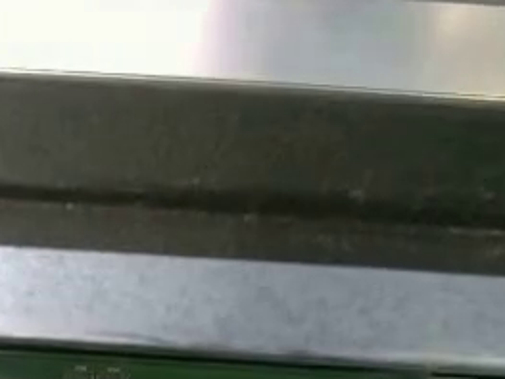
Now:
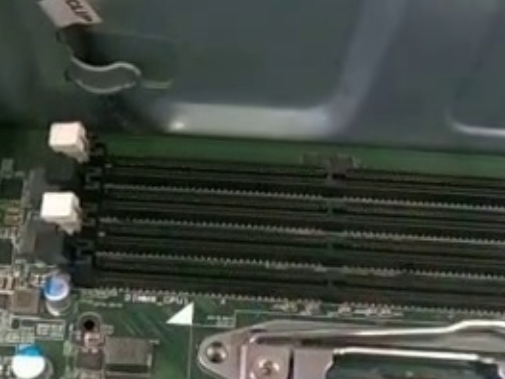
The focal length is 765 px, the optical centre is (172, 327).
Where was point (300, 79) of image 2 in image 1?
hidden
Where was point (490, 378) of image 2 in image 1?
out of view
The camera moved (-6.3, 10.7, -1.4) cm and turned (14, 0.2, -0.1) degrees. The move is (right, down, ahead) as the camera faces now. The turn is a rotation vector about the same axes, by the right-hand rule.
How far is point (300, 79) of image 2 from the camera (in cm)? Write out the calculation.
In image 1: hidden, so can't triangulate
Depth by eye ≈ 19.3 cm
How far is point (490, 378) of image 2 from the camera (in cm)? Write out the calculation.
In image 1: out of view, so can't triangulate
Depth by eye ≈ 18.2 cm
